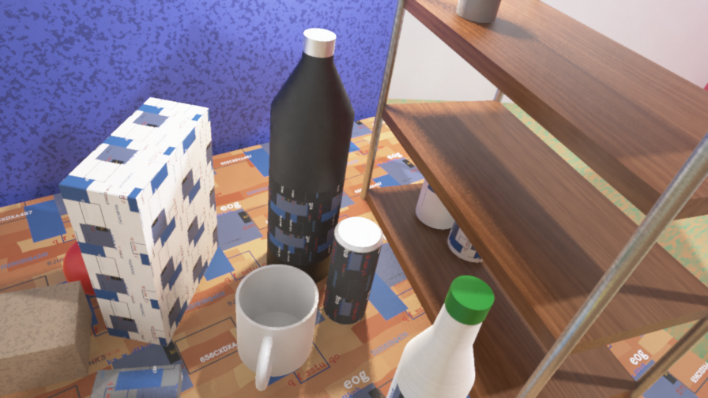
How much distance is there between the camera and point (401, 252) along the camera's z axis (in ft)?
2.102

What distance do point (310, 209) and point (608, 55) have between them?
0.347 metres

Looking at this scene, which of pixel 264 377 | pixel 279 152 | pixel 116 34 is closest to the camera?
pixel 264 377

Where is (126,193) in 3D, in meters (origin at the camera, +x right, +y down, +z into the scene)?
(-0.184, -0.004, 0.373)

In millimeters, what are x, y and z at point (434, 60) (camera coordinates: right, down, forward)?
(480, -821, 2719)

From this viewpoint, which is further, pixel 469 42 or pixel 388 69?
pixel 388 69

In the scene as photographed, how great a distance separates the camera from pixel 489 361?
1.719ft

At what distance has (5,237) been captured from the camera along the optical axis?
0.588 metres

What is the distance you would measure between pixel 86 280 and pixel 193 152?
18.9cm

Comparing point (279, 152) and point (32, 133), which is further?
point (32, 133)

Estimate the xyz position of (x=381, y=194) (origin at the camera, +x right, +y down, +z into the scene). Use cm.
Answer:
(4.4, -0.7, 73.5)

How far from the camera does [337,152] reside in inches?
18.64

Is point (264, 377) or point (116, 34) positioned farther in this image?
point (116, 34)

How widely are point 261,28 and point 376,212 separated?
337 mm

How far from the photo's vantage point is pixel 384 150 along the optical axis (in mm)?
870

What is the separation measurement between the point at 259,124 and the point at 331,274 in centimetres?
40.2

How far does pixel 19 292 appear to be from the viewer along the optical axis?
1.516 feet

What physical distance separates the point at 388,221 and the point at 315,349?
23.4 cm

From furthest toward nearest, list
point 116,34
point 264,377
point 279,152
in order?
1. point 116,34
2. point 279,152
3. point 264,377

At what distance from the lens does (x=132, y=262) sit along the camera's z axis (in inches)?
16.55

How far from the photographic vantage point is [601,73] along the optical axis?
1.387ft

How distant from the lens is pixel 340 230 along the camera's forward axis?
1.598 feet

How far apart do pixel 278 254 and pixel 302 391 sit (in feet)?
0.530
